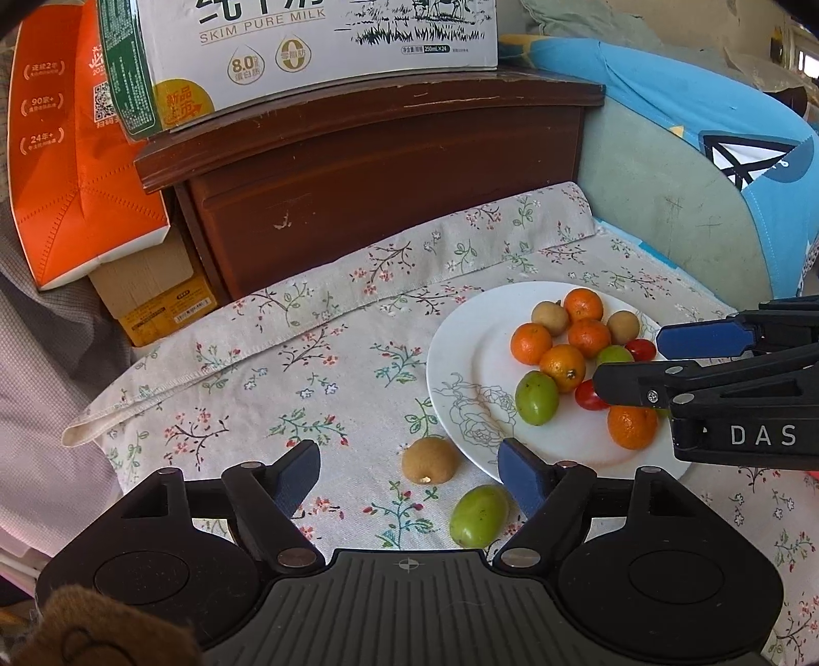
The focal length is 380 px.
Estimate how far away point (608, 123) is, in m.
0.367
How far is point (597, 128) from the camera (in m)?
0.385
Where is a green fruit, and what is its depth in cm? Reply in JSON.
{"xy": [477, 517], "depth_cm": 17.4}
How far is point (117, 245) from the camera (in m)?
0.282
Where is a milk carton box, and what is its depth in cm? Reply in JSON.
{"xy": [307, 52], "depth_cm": 24.0}
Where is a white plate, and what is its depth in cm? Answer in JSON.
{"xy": [451, 359], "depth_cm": 26.2}
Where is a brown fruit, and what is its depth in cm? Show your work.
Position in the image: (430, 459)
Endpoints: (401, 460), (460, 460)
Size in the image = 460 − 401 = 59 px
Actual size ≈ 3.3 cm
Distance = focal length × actual size / size in the image = 380 × 3.3 / 59 = 21.3 cm
